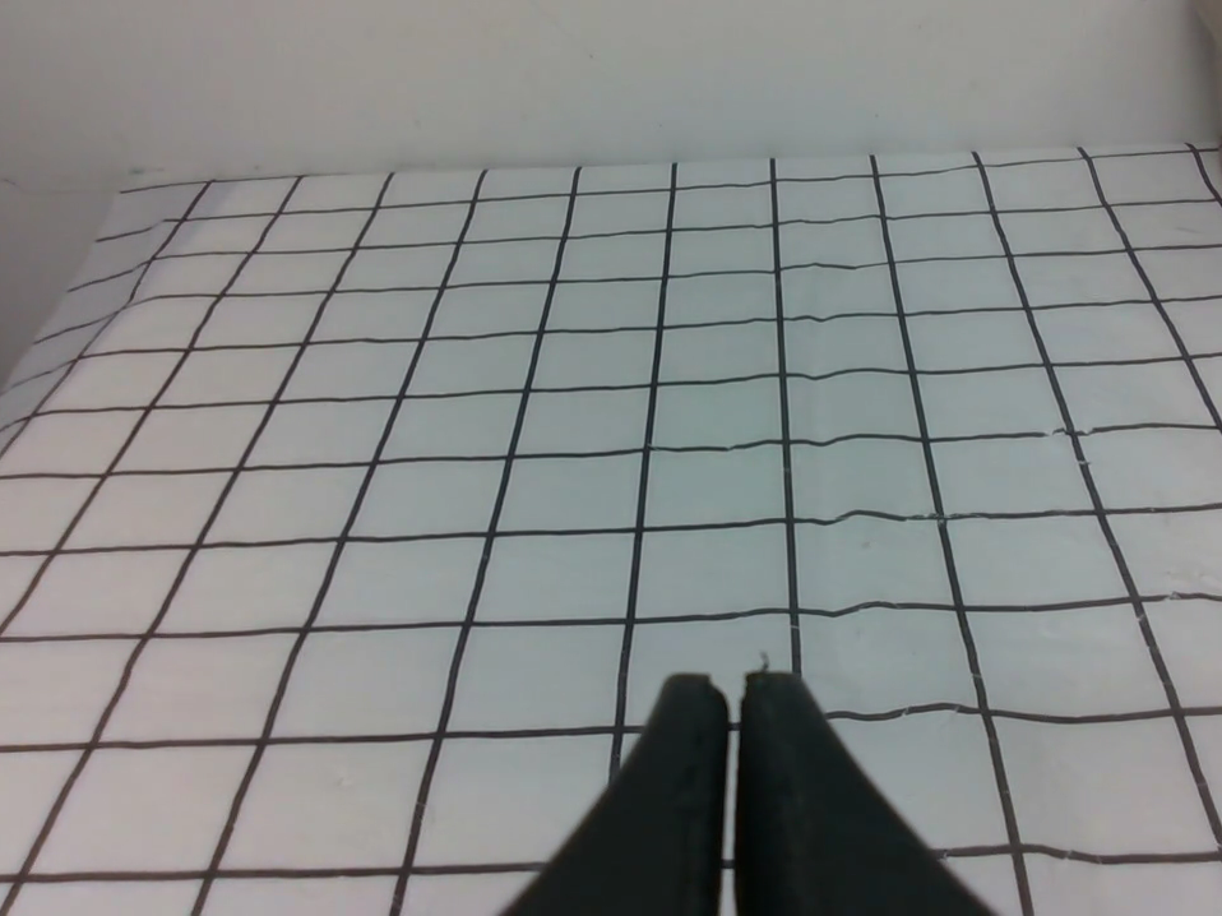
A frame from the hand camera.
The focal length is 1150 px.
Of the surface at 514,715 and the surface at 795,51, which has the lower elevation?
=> The surface at 514,715
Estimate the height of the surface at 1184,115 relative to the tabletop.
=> 1.5 centimeters
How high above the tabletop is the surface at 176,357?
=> 0.0 centimeters
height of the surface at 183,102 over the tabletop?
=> 3.7 centimeters
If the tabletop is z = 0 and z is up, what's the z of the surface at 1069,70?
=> 3.8 centimeters
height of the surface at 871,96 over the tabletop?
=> 2.9 centimeters
